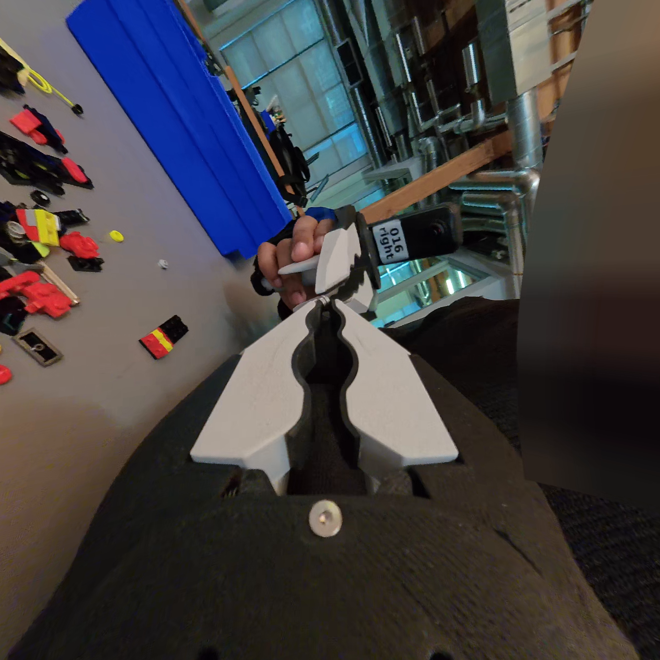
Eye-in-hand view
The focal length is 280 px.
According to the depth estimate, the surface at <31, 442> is 0.1 m from the camera.
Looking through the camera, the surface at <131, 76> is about 0.3 m away.
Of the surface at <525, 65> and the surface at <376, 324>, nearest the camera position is the surface at <525, 65>.
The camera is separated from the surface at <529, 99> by 2.1 m.
